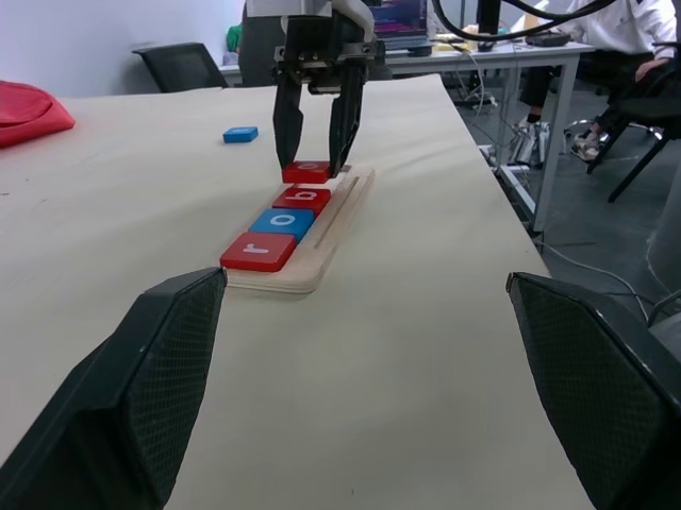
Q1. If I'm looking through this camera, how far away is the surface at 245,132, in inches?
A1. 16.9

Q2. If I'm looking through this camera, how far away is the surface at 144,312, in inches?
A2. 2.7

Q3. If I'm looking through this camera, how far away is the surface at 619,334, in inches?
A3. 2.6

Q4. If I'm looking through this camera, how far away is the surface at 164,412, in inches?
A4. 2.6

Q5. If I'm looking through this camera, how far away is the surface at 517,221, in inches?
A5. 9.6

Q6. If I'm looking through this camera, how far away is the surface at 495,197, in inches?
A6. 10.8

